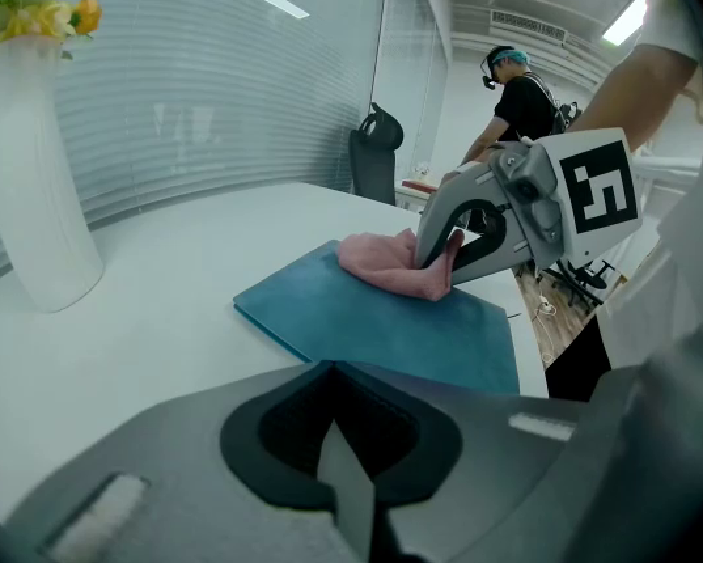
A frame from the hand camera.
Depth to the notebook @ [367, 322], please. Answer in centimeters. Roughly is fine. The camera is 16 cm from the notebook @ [367, 322].
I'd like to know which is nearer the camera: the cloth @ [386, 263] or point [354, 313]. Point [354, 313], by the look of it.
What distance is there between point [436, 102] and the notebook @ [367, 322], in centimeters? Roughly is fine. ~270 cm
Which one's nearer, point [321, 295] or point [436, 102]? Point [321, 295], by the look of it.
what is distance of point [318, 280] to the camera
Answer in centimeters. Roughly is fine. Around 19 cm.
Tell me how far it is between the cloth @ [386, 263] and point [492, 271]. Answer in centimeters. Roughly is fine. approx 10 cm
